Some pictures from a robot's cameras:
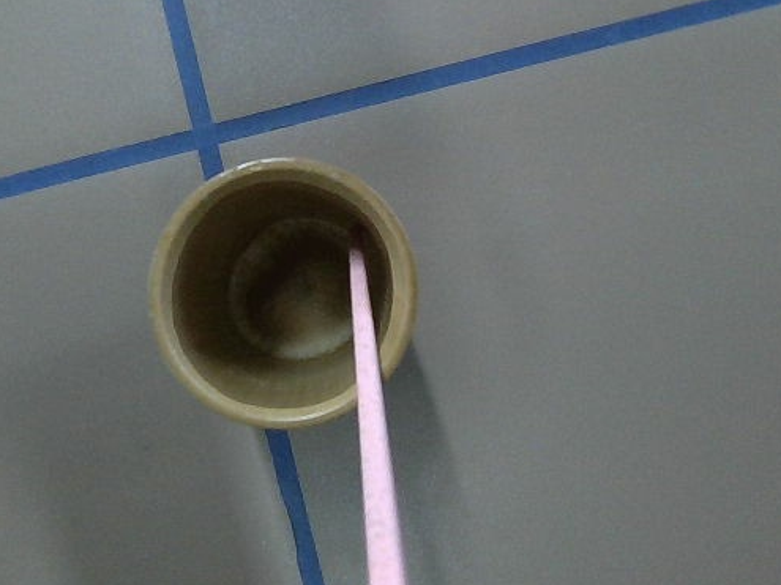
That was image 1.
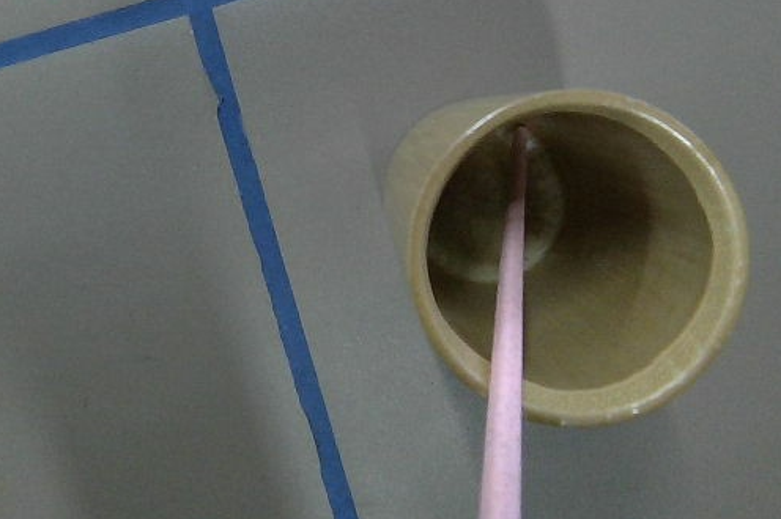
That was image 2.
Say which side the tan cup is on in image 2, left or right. right
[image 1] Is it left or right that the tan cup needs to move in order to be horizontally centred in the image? right
